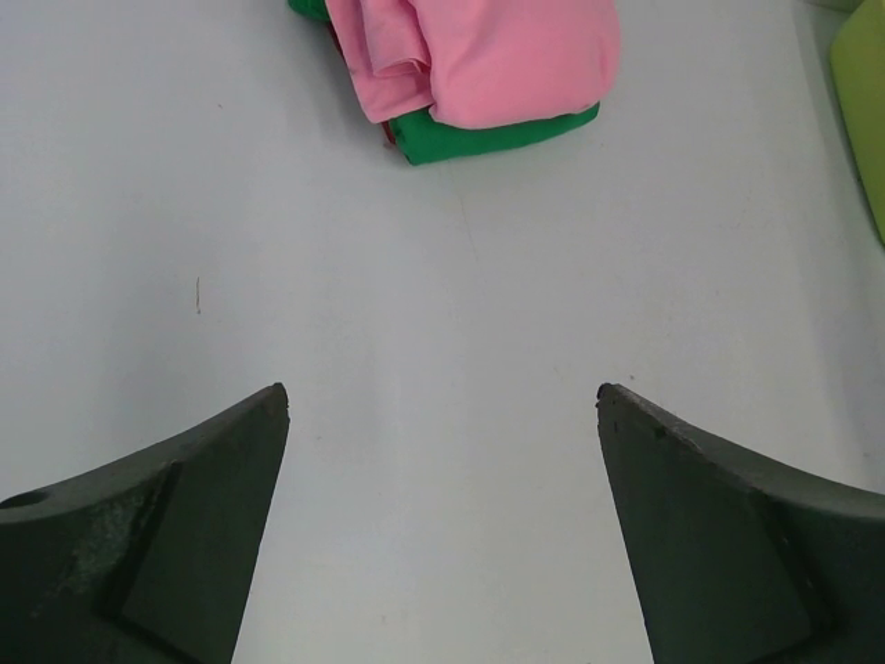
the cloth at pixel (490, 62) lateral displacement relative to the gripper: right: 32 millimetres
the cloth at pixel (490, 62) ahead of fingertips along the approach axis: 294 millimetres
